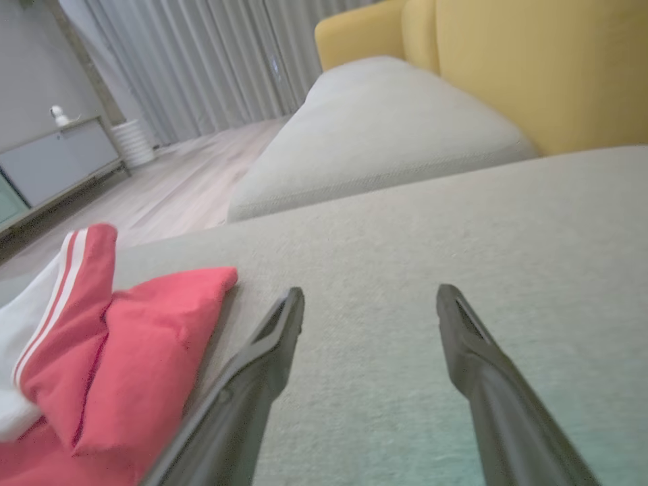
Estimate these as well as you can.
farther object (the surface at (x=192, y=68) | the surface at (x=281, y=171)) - the surface at (x=192, y=68)
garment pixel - (x=135, y=351)
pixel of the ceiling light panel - ceiling light panel not found
